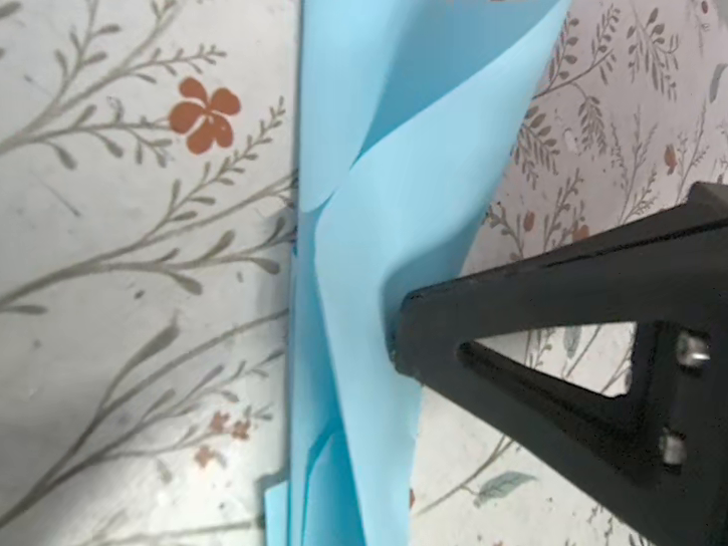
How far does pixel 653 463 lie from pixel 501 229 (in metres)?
0.075

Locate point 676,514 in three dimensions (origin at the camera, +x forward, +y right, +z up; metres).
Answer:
(0.140, 0.066, -0.047)

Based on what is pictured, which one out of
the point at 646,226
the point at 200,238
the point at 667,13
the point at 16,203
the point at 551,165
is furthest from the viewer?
the point at 667,13

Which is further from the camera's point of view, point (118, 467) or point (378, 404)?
point (378, 404)

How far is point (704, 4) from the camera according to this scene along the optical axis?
0.299m

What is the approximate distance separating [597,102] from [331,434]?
0.149 meters

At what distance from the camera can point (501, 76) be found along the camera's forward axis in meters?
0.160

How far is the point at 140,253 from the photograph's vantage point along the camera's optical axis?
124 millimetres

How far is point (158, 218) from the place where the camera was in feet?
0.411

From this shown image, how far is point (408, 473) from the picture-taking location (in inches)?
6.76

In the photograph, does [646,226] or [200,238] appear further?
[646,226]

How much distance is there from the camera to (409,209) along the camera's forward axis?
0.163 meters

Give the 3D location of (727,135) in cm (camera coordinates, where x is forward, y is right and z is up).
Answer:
(32.3, 18.4, 6.5)

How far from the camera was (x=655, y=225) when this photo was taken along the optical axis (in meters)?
0.153

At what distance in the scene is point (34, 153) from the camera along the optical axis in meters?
0.111

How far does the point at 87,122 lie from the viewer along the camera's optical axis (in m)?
0.116

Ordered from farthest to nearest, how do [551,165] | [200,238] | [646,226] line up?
[551,165] > [646,226] > [200,238]

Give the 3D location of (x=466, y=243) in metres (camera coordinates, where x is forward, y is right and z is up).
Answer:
(0.175, 0.027, 0.008)

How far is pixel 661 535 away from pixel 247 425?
0.090 meters

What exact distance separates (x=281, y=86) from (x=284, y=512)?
0.274 ft

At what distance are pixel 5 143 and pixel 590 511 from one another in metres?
0.210

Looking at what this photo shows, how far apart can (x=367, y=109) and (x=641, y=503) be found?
0.335ft
